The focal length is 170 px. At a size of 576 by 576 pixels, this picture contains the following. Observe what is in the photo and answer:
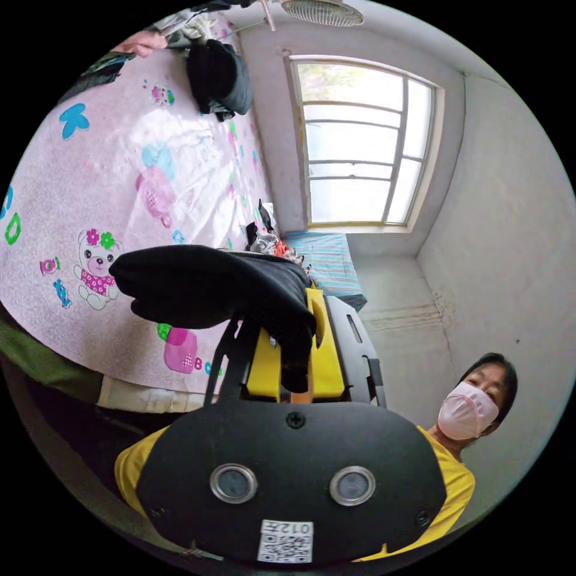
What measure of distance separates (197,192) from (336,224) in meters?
2.615

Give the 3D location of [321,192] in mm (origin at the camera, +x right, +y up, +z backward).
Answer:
(481, 1524, -2272)

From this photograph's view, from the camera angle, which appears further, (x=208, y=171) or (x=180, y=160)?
(x=208, y=171)

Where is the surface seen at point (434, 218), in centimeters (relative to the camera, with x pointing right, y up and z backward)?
(247.7, 127.3, -208.7)

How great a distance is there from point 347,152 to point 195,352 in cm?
264.0

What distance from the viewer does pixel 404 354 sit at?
80.29 inches

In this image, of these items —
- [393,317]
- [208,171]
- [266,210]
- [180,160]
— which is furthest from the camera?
[393,317]

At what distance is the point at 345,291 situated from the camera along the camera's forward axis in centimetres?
190.4

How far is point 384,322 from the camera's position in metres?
2.341

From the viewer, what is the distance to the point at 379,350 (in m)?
2.132

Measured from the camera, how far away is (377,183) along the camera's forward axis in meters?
2.032

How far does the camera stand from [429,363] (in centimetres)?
187.1

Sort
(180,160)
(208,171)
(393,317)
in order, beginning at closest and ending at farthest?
(180,160), (208,171), (393,317)

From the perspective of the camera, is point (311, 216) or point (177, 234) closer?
point (177, 234)

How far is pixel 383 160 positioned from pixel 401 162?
11.41 inches

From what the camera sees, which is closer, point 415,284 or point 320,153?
point 320,153

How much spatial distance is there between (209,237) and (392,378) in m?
2.588

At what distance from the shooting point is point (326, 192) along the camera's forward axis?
7.454 ft

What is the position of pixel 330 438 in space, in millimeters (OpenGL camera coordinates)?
(13, -46, -41)

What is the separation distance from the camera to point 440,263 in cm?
213.3

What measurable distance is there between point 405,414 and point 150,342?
2.748 meters

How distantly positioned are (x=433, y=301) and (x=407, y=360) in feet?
4.006

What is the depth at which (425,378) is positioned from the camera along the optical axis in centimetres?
178.4
